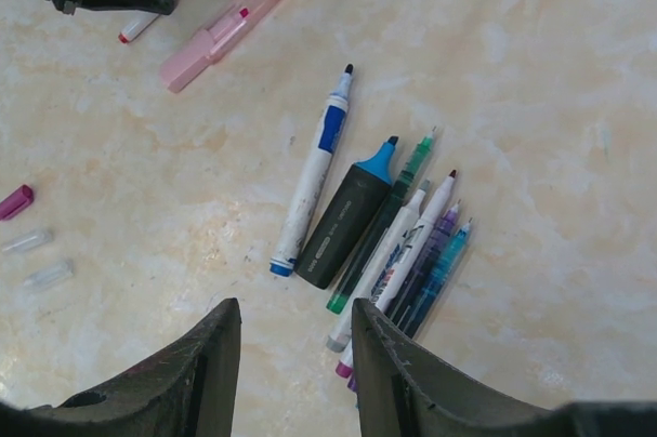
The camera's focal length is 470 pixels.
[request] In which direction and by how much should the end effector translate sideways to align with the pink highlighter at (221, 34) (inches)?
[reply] Left 2.3 in
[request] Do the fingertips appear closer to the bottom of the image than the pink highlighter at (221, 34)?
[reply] Yes
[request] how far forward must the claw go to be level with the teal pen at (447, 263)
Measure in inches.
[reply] About 3.1 in
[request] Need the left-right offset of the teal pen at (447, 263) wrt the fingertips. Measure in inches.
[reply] Right 3.2 in
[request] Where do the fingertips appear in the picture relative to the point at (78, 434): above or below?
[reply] Above
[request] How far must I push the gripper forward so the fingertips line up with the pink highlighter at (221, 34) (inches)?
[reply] About 9.7 in
